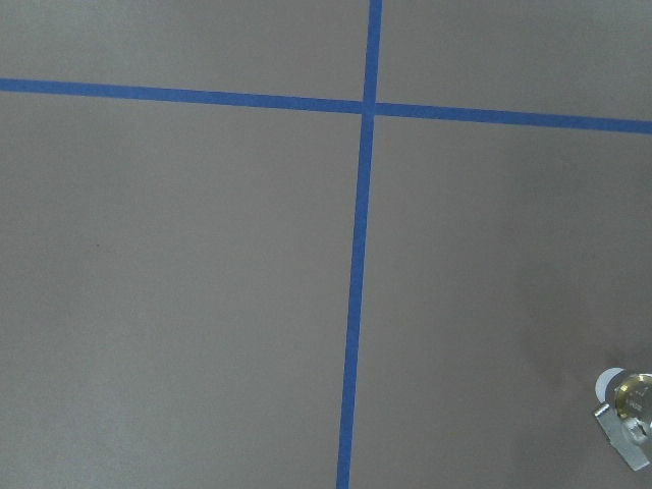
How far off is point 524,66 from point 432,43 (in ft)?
0.25

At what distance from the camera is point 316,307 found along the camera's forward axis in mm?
388

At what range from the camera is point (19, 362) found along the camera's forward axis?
38.3 centimetres

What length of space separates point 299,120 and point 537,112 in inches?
7.40

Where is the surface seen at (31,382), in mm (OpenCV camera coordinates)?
(-263, 107, 383)

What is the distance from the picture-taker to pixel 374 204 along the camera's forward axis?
1.277 feet

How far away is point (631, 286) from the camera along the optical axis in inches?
15.47

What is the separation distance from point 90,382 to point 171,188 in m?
0.16

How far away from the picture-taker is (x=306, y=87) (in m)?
0.39

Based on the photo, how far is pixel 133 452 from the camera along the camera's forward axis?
384 millimetres

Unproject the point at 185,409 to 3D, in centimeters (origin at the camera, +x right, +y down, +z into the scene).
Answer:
(-14.2, 12.8, 38.5)

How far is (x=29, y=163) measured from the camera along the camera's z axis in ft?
1.26

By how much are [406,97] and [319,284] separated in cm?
16.2

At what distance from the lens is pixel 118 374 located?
384 millimetres

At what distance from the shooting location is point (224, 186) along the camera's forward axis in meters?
0.39

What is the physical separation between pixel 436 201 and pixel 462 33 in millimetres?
135

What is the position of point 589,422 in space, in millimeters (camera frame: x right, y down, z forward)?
(174, 140, 391)

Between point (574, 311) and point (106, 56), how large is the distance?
41.7 centimetres
